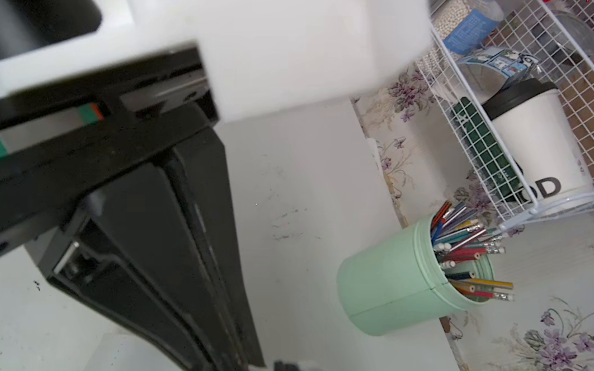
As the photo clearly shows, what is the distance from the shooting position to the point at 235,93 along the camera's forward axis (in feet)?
0.185

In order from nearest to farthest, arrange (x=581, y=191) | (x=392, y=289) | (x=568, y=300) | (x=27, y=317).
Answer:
1. (x=27, y=317)
2. (x=581, y=191)
3. (x=392, y=289)
4. (x=568, y=300)

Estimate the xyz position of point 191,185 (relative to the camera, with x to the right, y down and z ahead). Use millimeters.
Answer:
(-32, 0, 109)

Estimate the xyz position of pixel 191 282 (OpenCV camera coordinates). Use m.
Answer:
(-0.030, 0.026, 0.103)

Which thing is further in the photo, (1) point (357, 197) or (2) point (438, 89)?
(1) point (357, 197)

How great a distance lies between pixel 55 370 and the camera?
1.010 feet

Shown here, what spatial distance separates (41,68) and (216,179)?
56 millimetres

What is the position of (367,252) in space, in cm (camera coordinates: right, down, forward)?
(9.1, 8.3, 53.5)

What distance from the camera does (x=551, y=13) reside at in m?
0.464

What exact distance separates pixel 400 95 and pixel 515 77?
0.312 meters

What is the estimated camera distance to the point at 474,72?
464 mm

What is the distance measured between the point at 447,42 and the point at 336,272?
12.38 inches

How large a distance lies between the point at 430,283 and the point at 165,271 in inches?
15.45

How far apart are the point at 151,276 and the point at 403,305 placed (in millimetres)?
425

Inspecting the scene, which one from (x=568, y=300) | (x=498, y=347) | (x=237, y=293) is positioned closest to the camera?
(x=237, y=293)

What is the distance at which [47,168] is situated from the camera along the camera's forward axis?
0.258 ft

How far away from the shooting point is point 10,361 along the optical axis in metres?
0.291

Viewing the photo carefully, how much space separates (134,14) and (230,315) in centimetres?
8.5

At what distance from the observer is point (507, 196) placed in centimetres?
43.9

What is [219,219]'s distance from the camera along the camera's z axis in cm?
11.6

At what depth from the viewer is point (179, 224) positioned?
0.102 m

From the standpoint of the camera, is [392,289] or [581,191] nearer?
[581,191]

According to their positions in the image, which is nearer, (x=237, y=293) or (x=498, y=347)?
(x=237, y=293)
